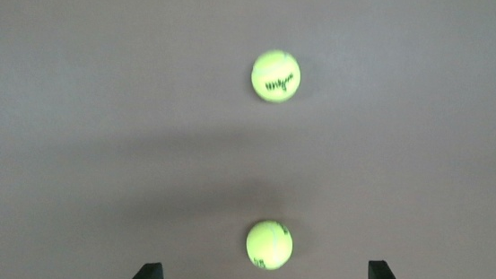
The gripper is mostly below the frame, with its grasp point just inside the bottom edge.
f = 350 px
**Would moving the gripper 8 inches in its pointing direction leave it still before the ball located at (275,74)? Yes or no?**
yes

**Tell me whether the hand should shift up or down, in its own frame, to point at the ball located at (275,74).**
up

